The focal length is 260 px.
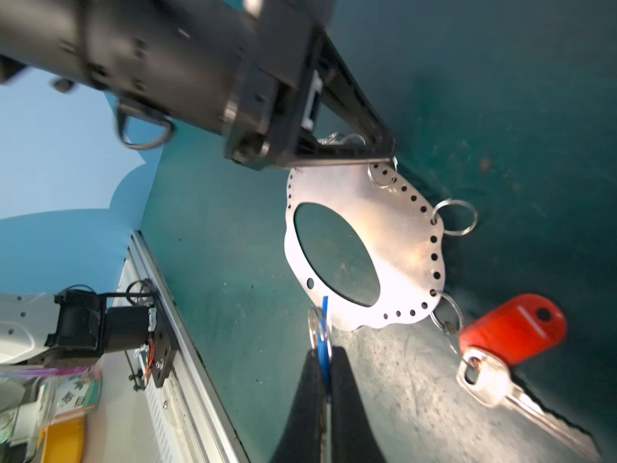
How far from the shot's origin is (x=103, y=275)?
2.258ft

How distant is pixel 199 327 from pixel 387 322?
280mm

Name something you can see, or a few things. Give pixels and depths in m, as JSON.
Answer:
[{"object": "red tag", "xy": [515, 326], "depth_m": 0.122}]

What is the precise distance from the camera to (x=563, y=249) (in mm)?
116

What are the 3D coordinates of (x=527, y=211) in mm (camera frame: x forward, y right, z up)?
(126, 112, 10)

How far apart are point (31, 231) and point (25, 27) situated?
678 mm

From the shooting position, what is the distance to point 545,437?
4.58 inches

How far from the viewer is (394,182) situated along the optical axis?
18.1 cm

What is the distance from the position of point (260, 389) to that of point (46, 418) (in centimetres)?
61.6

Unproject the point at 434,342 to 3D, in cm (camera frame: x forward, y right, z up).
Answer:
(15.2, 7.4, -6.0)

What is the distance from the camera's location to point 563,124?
11.9 centimetres

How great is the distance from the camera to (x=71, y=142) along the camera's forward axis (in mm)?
556

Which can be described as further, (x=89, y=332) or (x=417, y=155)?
(x=89, y=332)

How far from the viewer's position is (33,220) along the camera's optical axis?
0.57 metres

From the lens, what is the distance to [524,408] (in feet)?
0.40

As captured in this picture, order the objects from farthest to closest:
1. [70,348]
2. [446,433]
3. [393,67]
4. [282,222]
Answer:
[70,348] > [282,222] > [393,67] > [446,433]

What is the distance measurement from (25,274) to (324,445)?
2.619 ft

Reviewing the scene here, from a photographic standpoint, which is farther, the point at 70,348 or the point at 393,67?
the point at 70,348
